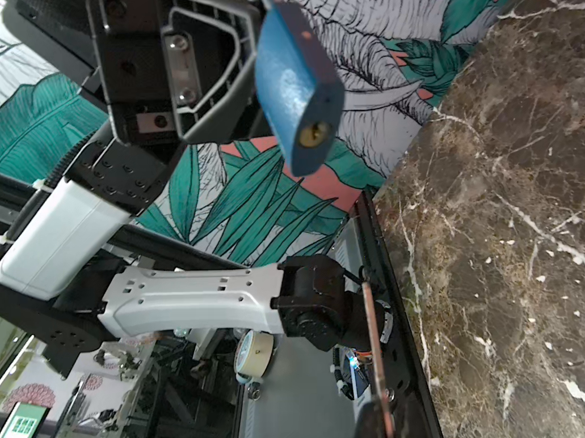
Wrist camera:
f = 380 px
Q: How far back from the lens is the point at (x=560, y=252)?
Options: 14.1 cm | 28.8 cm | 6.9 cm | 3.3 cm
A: 28.8 cm
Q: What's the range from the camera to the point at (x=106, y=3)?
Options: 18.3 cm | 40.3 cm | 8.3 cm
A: 18.3 cm
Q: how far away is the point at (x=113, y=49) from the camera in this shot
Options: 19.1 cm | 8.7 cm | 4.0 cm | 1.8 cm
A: 19.1 cm
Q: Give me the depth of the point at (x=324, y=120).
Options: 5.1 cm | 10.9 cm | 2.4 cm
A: 10.9 cm
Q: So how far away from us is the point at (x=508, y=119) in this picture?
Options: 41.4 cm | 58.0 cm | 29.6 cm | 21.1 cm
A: 41.4 cm
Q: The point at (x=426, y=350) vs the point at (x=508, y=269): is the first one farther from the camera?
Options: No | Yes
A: Yes
